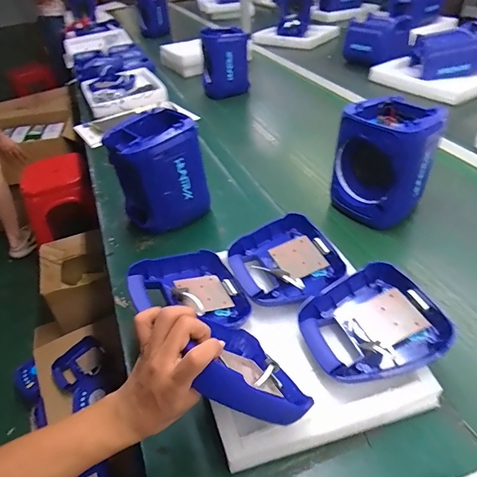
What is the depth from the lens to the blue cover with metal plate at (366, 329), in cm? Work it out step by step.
Opposite edges: (317, 363), (428, 296)
Actual size across the view: about 18.8 cm
Size in the image = sqrt((428 - 317)^2 + (363 - 296)^2) = 130 px
Focal length: about 380 px
Depth = focal length * actual size / size in the image = 380 * 18.8 / 130 = 55.0 cm
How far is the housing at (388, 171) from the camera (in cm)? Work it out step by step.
Opposite edges: (400, 96), (367, 226)
Actual size across the view: about 27.6 cm
Size in the image = sqrt((400 - 367)^2 + (226 - 96)^2) = 134 px
Depth = focal length * actual size / size in the image = 380 * 27.6 / 134 = 78.3 cm
